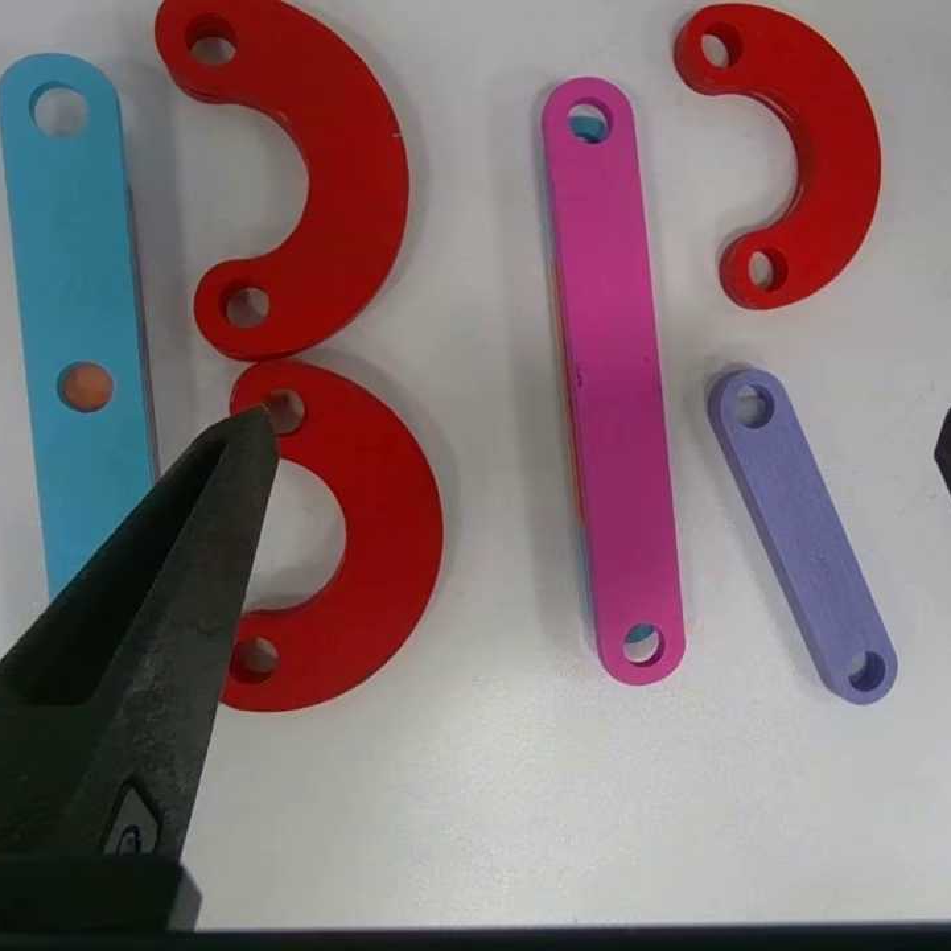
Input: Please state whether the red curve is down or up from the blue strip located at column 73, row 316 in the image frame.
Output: up
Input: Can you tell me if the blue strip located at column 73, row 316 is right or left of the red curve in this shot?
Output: left
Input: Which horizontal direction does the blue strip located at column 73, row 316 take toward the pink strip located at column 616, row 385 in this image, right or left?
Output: right
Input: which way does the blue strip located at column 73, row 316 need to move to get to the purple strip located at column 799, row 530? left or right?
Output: right
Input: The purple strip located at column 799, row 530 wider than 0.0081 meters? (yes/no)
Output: Yes.
